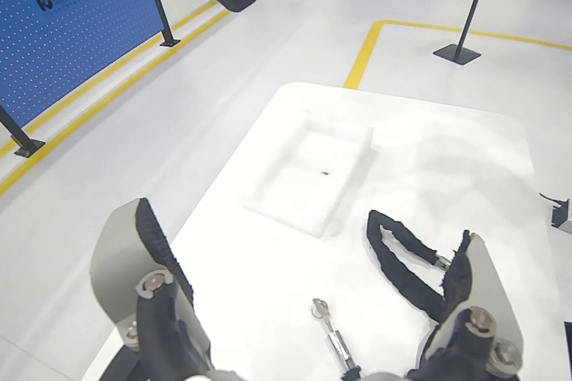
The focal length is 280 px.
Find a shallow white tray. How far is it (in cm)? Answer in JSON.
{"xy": [302, 185], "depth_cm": 51.8}
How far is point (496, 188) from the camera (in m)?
0.515
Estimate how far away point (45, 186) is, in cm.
143.7
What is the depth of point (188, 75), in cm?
209.8
